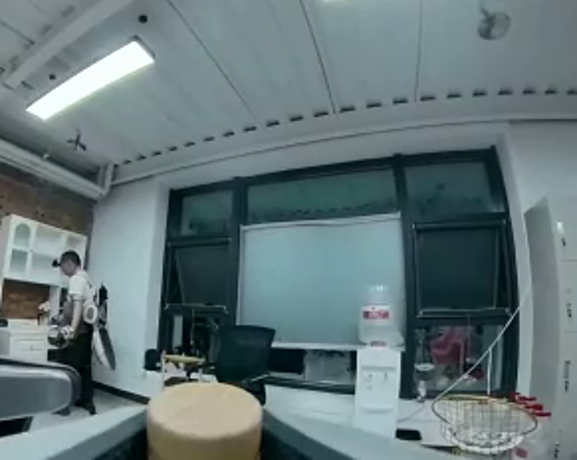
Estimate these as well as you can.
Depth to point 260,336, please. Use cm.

225.9

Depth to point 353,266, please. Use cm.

286.6

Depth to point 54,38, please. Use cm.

135.9

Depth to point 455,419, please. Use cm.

191.6

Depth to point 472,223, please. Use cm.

259.8

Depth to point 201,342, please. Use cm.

296.6

